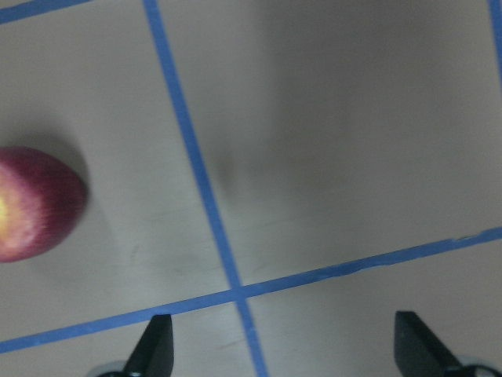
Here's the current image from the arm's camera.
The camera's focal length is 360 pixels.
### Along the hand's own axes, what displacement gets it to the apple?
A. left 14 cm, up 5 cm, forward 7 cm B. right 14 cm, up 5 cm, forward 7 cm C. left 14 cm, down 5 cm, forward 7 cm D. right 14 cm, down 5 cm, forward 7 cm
A

